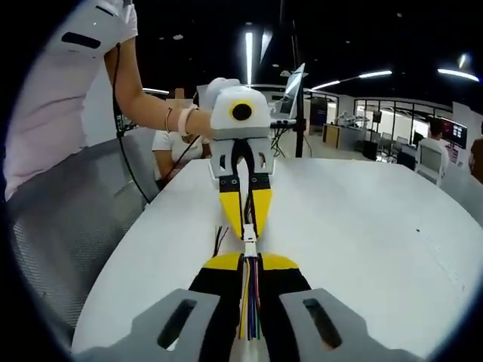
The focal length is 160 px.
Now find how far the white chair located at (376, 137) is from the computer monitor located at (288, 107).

around 207.2 inches

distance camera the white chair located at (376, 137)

around 148.3 inches

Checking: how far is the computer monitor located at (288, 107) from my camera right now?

around 23.8 inches

